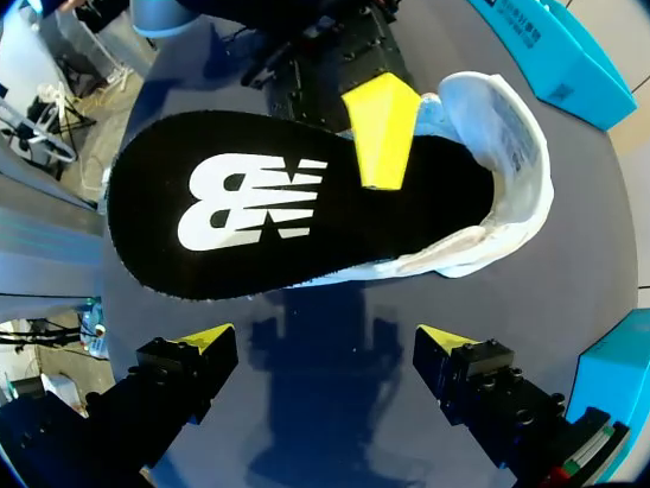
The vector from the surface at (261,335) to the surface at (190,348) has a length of 14.3 centimeters.
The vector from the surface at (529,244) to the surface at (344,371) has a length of 24.2 centimeters.
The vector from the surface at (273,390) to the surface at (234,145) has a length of 21.7 centimeters.
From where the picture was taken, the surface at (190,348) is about 7.4 centimeters away.
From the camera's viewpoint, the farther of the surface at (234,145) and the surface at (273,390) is the surface at (273,390).
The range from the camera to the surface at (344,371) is 20.3 centimeters.
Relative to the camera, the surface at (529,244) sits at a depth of 21.3 centimeters.
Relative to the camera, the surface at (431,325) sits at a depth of 20.7 centimeters.
